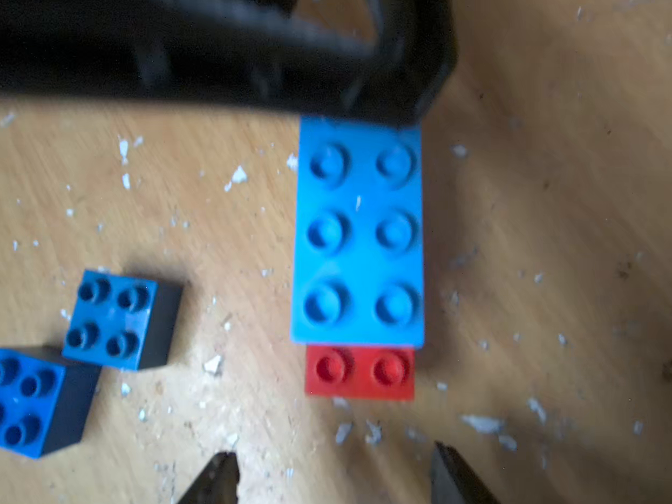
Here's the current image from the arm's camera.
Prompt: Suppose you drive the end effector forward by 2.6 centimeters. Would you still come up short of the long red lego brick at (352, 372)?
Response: No

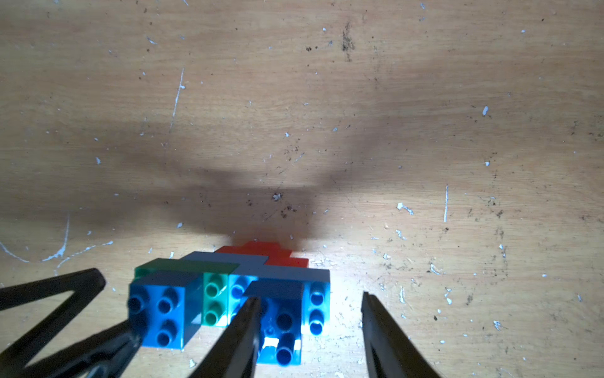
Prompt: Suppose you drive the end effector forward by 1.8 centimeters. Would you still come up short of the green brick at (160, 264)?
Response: Yes

